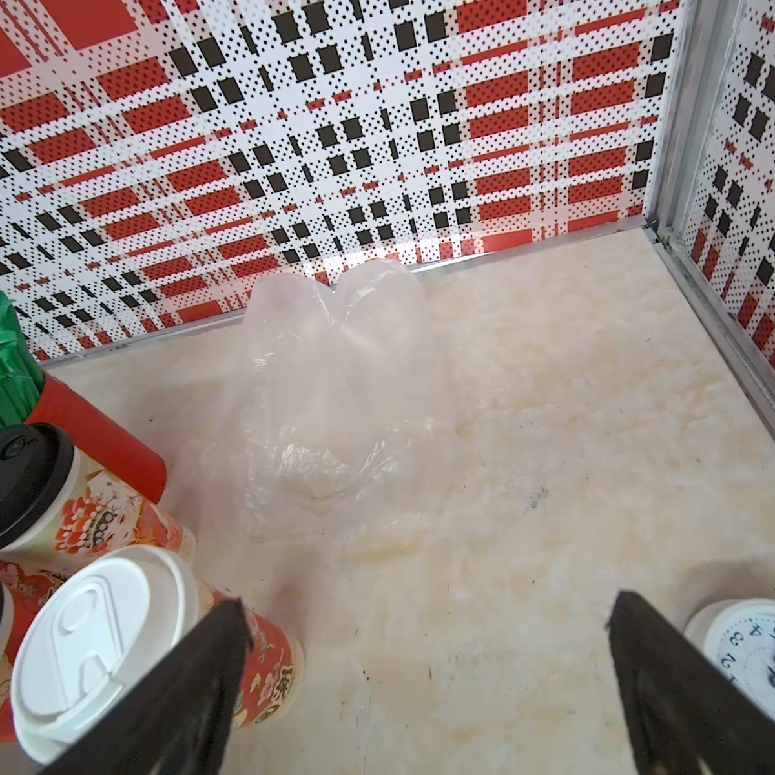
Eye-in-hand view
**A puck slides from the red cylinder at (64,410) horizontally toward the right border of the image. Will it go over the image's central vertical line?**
yes

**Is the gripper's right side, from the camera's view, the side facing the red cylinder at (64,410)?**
no

